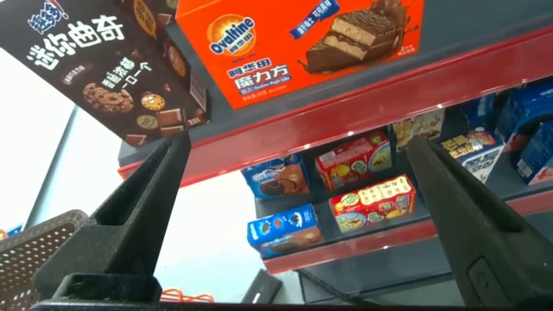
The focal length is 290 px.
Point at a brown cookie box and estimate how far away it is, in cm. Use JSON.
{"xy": [83, 42], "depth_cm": 17.3}
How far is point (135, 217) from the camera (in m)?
0.08
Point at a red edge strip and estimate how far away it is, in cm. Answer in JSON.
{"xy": [492, 68], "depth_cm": 20.7}
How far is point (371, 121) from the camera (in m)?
0.23
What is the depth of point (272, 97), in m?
0.24
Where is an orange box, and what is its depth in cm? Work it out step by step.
Pixel: (273, 47)
Edges: (198, 54), (412, 54)
Apparent size = 412 - 198 = 214 px
True size ≈ 16.2 cm
Distance = focal length × true size / apparent size = 290 × 16.2 / 214 = 22.0 cm
